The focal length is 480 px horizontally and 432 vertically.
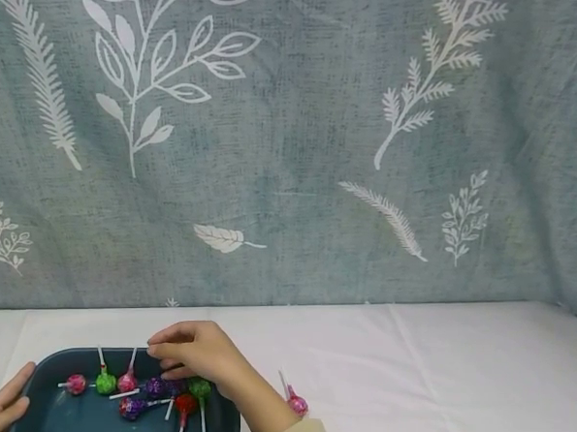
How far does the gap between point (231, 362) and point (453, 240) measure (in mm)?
395

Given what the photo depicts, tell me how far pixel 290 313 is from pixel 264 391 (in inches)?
12.06

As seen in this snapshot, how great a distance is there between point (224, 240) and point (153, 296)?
0.170 m

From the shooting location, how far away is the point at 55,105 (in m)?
0.493

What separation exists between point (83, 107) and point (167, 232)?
0.694 feet

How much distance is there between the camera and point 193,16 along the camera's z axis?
1.560ft

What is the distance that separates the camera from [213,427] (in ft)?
1.775

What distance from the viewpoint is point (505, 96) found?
587mm

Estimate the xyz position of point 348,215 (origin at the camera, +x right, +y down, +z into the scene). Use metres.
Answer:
(0.077, 0.000, 0.663)

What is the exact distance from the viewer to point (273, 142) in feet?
1.887

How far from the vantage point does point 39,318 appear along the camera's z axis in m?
0.674

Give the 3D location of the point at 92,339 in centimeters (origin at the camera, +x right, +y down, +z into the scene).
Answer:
(-28.3, 19.8, 64.8)

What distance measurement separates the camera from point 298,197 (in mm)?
630

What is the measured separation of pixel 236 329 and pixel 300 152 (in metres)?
0.298

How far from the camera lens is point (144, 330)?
26.74 inches

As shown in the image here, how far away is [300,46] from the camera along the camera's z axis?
49.9 cm

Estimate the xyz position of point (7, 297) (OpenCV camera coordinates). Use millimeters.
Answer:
(-427, 137, 665)

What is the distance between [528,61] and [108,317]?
62.5cm
